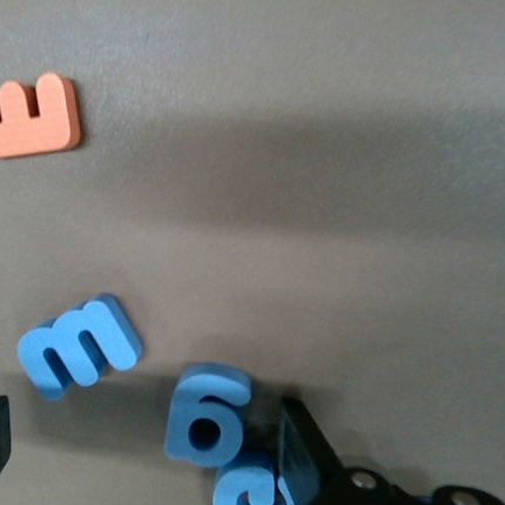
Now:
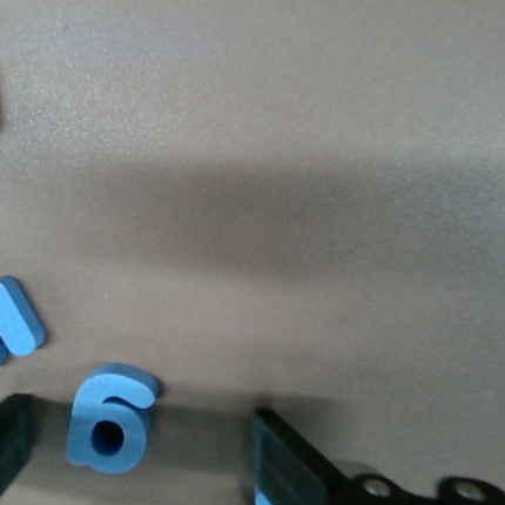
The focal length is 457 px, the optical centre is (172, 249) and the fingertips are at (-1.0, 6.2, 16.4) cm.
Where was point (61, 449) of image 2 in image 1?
[161, 446]
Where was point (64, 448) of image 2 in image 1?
[162, 444]
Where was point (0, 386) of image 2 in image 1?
[101, 395]
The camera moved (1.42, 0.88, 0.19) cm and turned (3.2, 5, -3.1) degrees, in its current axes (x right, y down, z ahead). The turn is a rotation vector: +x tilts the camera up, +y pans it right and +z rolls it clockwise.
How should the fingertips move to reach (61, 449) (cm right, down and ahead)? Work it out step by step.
Match in image 1: (161, 446)
Lens distortion: small
With the camera's turn undone = (161, 446) rotated by (-3.2, -5, 3.1) degrees = (108, 477)
Shift in x = 108 - 61 = 47 px
Pixels from centre = 108 - 172 = -64 px
Depth = (focal length * move right - pixels from centre * move ahead) / shift = (457 * 1.42 - (-64) * 0.19) / 47 = (648.94 - (-12.16)) / 47 = 661.1 / 47 = 14.1 cm
Right of the camera = (x - centre x) * depth / focal length = (61 - 172) * 14.1 / 457 = -3.4 cm
Down from the camera = (y - centre y) * depth / focal length = (449 - 249) * 14.1 / 457 = 6.2 cm
Offset = (right, down, depth) - fingertips = (-3.4, 6.2, 14.1) - (-1.0, 6.2, 16.4) = (-2.4, 0.0, -2.3) cm
Would closing now pinch that exact spot? maybe
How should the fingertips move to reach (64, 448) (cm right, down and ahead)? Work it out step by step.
Match in image 1: (162, 444)
Lens distortion: small
With the camera's turn undone = (162, 444) rotated by (-3.2, -5, 3.1) degrees = (110, 474)
Shift in x = 110 - 64 = 46 px
Pixels from centre = 110 - 172 = -62 px
Depth = (focal length * move right - pixels from centre * move ahead) / shift = (457 * 1.42 - (-62) * 0.19) / 46 = (648.94 - (-11.78)) / 46 = 660.72 / 46 = 14.4 cm
Right of the camera = (x - centre x) * depth / focal length = (64 - 172) * 14.4 / 457 = -3.4 cm
Down from the camera = (y - centre y) * depth / focal length = (448 - 249) * 14.4 / 457 = 6.3 cm
Offset = (right, down, depth) - fingertips = (-3.4, 6.3, 14.4) - (-1.0, 6.2, 16.4) = (-2.4, 0.1, -2.0) cm
Would closing now pinch that exact spot? maybe
